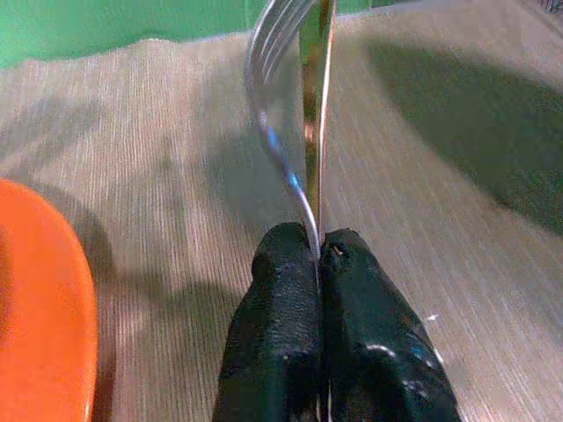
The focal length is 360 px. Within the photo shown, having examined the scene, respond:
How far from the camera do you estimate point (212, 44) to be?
0.745ft

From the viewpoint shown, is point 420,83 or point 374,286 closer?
point 374,286

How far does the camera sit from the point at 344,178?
0.544 ft

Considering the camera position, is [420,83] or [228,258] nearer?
[228,258]

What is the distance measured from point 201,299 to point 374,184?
0.090 metres

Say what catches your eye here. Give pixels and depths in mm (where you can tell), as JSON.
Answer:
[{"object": "beige table mat", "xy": [440, 221], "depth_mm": 150}, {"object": "metal fork", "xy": [281, 98]}]

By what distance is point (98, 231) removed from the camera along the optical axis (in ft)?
0.520

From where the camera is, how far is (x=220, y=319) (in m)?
0.133

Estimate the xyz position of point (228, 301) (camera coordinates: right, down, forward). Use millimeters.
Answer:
(-21, 34, 136)

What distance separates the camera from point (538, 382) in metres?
0.114

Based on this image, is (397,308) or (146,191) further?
(146,191)

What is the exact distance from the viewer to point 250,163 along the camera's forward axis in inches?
6.82

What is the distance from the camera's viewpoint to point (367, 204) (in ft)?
0.515

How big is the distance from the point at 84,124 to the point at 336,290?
18.5 cm

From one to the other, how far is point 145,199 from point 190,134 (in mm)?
42

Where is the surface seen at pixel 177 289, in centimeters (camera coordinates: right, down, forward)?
(-4.2, 3.1, 14.1)

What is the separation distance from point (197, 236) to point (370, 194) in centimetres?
7.8

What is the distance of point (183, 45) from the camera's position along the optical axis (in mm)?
227
